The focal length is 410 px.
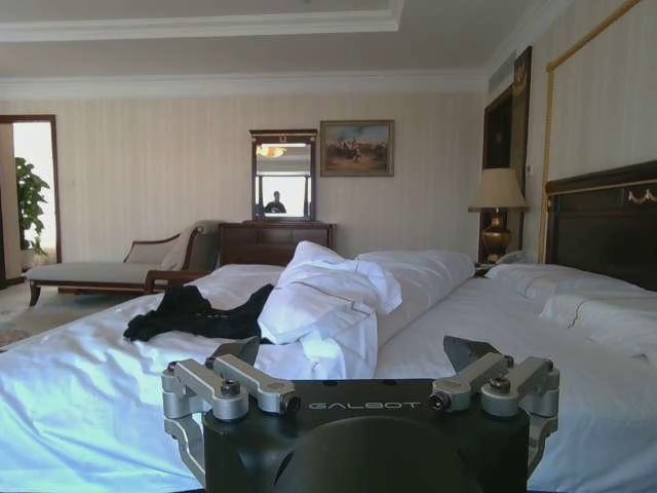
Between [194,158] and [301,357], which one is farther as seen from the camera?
[194,158]

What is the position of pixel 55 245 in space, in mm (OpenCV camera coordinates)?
(-3236, -68, 4743)

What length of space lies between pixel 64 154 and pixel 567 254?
200.36 inches

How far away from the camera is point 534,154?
2.93 meters

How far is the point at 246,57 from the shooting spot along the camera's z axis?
3868 mm

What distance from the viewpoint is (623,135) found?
191.7 cm

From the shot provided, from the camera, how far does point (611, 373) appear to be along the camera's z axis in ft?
3.21

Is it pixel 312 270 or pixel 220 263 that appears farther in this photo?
pixel 220 263

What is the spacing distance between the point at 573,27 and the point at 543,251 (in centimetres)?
137.9

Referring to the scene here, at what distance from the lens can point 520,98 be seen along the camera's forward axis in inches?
124.14

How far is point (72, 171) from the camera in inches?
180.97

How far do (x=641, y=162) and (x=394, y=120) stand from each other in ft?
9.27

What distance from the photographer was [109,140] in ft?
14.87

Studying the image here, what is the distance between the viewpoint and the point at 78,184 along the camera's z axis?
15.102 ft

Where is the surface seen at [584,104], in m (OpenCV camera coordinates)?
(1.451, -0.839, 2.277)

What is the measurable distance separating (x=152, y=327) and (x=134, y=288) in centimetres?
322.4

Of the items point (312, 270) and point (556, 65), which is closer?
point (312, 270)

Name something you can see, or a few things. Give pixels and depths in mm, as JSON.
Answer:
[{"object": "bunched white duvet", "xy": [329, 302], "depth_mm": 975}]
